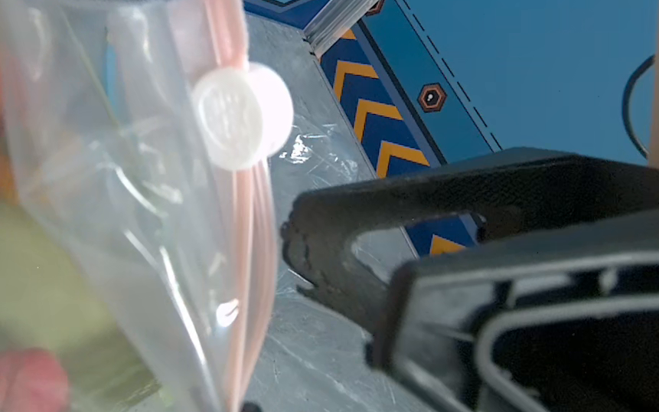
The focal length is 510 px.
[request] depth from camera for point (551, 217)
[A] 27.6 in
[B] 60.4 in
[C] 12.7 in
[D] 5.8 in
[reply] [D] 5.8 in
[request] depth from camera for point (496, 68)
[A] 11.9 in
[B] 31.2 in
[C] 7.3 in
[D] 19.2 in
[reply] [B] 31.2 in
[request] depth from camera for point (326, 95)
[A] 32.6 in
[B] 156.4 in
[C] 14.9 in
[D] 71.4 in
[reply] [A] 32.6 in
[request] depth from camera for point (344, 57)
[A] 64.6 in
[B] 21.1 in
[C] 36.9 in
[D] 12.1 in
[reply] [C] 36.9 in
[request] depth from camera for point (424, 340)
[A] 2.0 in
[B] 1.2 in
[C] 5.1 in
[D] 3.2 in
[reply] [D] 3.2 in
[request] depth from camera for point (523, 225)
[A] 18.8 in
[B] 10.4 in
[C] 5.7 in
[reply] [C] 5.7 in
